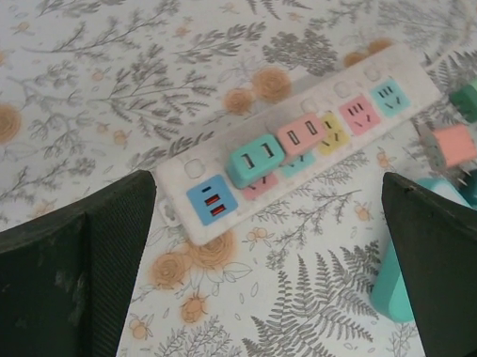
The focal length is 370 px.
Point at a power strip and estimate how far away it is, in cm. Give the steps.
Position in the image: (387, 88)
Opposite edges: (277, 104), (319, 173)
Size in pixels = √((319 - 277)² + (173 - 104)²) = 81 px
Actual size ≈ 7.7 cm
Depth = focal length × actual size / size in pixels = 370 × 7.7 / 81 = 35.2 cm
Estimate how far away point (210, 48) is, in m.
0.40
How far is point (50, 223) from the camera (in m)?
0.09
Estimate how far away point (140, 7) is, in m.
0.39
